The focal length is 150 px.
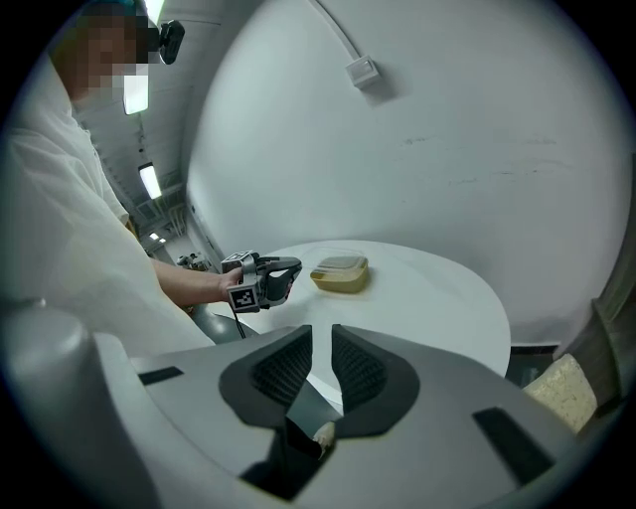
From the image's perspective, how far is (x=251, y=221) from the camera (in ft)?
3.932

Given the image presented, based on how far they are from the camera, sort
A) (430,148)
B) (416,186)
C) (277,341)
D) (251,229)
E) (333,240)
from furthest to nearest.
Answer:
(251,229), (333,240), (416,186), (430,148), (277,341)

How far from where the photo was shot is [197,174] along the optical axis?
158.5cm

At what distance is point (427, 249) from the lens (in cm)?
47.0

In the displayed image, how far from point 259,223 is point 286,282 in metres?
0.937

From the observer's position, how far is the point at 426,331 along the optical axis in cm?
22.3

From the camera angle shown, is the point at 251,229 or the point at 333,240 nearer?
the point at 333,240

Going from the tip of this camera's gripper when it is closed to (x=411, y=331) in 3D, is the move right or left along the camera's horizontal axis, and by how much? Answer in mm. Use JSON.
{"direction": "right", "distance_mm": 178}

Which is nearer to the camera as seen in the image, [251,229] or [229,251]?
[251,229]

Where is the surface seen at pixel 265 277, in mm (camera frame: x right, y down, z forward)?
(-124, 57, 329)

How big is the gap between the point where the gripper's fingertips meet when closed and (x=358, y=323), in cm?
23.1

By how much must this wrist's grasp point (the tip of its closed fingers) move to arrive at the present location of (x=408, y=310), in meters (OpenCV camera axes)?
(0.192, 0.067, 0.168)

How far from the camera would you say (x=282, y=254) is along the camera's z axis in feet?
2.684

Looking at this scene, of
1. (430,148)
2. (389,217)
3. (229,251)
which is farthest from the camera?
(229,251)

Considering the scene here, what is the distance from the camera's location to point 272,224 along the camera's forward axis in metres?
1.025

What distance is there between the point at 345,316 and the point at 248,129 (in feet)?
3.458

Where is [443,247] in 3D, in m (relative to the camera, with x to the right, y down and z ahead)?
(0.425, -0.021, 0.431)

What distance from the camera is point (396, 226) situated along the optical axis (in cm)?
51.3

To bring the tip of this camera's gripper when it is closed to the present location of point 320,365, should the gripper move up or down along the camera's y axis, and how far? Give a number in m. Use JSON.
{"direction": "down", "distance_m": 0.157}

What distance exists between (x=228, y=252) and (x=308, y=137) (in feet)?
7.642

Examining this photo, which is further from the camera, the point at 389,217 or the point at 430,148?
the point at 389,217

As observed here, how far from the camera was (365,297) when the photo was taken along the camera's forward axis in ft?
1.147

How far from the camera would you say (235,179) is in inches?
41.08

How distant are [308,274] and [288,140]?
1.996 ft

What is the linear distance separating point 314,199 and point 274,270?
458mm

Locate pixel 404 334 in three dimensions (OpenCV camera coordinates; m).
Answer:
(0.157, 0.151, 0.236)

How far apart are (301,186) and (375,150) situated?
1.257ft
